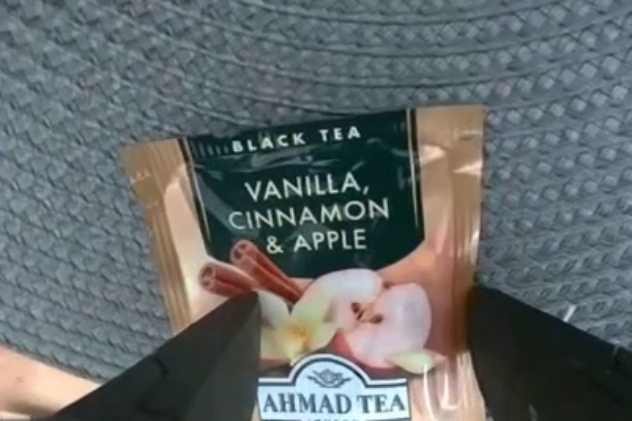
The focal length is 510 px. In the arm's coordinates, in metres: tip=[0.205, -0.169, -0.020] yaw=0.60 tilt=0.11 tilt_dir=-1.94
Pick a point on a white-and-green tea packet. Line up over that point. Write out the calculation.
White-and-green tea packet: at (325, 242)
Going straight down, the gripper lands at: (360, 302)
Error right in the picture ≈ -0.007 m
Error up in the picture ≈ 0.017 m
Picture right, in the arm's axes = (cos(yaw), sin(yaw)) = (cos(0.60), sin(0.60)) = (0.825, 0.565)
Picture up, in the arm's axes = (-sin(yaw), cos(yaw)) = (-0.565, 0.825)
Move = error right · picture right + error up · picture up = -0.007 · (0.825, 0.565) + 0.017 · (-0.565, 0.825) = (-0.015, 0.010) m
New position = tip + move = (0.205, -0.169) + (-0.015, 0.010) = (0.190, -0.159) m
Length of the move = √((-0.015)² + 0.010²) = 0.018 m
Lined up before the move (within 0.02 m)? 0.018 < 0.02, so yes
